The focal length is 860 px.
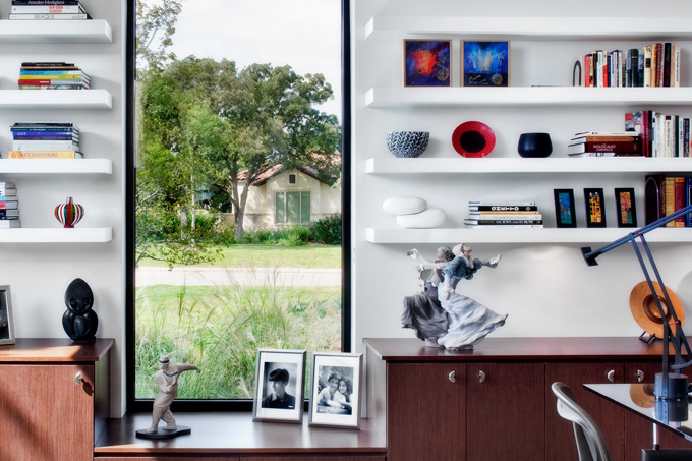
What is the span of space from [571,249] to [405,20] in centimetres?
137

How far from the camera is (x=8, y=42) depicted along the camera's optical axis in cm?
399

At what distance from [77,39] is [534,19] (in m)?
2.11

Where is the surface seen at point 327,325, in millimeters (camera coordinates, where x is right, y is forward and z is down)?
(-99, 4243, 471)

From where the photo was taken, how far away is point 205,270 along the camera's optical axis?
4209 millimetres

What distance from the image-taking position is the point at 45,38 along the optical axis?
3.90 meters

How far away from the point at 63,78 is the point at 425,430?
7.43 ft

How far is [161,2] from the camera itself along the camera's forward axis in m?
4.18

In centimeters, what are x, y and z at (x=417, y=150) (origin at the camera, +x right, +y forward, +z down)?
(32, 404, -37)

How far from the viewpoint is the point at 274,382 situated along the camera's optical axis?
13.3ft

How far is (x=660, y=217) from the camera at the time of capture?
422 centimetres

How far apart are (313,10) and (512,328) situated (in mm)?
1836

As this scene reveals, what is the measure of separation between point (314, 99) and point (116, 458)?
1963mm

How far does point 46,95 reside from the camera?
3793mm

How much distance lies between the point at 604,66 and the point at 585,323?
1220 mm

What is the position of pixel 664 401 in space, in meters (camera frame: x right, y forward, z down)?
(1.04, 2.94, 0.57)

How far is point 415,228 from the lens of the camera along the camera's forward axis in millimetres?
4024

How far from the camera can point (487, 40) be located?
4200 millimetres
